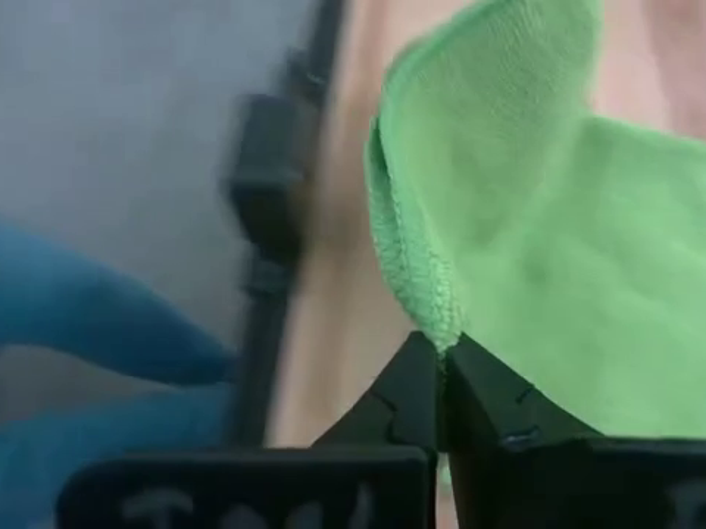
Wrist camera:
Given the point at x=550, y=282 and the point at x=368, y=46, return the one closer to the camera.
point at x=550, y=282
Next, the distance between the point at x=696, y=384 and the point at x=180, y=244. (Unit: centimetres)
83.6
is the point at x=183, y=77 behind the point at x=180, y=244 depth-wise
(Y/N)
Y.
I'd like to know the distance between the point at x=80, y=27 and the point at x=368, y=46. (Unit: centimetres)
116.4
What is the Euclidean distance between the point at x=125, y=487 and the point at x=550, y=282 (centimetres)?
20.1
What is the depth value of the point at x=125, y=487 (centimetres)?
3.6
